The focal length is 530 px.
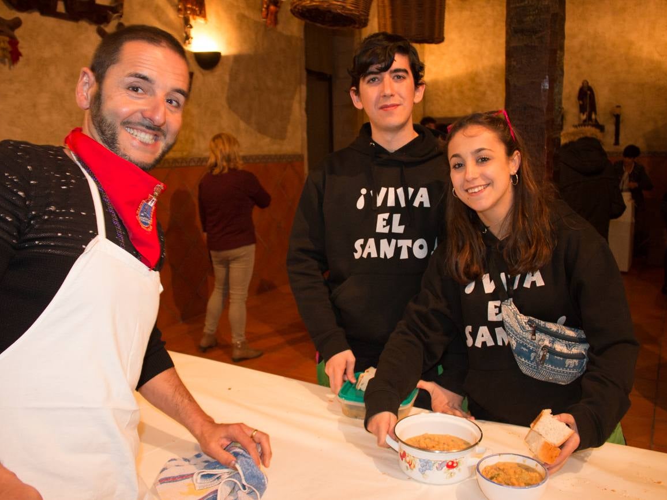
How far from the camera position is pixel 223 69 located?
5.24 metres

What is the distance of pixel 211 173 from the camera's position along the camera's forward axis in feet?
13.7

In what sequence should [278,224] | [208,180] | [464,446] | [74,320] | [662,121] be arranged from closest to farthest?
[74,320], [464,446], [208,180], [278,224], [662,121]

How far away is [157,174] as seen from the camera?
4482 millimetres

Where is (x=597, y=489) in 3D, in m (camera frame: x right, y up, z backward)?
(0.55, -0.50, -1.13)

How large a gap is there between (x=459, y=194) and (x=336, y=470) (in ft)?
2.71

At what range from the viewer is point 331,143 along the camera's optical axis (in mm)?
7842

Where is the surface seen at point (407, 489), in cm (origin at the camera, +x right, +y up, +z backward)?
(16, -51, -114)

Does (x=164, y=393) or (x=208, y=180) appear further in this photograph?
(x=208, y=180)

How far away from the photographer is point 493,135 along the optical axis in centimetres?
155

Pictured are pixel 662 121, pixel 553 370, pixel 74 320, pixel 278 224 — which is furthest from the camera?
pixel 662 121

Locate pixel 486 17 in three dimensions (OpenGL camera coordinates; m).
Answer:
(2.36, 3.60, -8.31)

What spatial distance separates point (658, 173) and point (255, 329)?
6.10 m

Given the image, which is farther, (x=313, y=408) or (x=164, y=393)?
(x=313, y=408)

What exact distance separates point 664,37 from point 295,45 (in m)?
5.07

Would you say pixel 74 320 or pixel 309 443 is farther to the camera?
pixel 309 443

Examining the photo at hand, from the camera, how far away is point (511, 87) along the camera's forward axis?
2.41 meters

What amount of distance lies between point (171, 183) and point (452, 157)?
3.59m

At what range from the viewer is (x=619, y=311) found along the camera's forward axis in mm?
1365

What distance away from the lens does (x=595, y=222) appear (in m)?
4.82

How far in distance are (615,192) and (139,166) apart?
15.7 ft

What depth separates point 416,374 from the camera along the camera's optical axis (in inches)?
59.8

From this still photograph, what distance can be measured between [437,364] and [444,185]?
0.60m
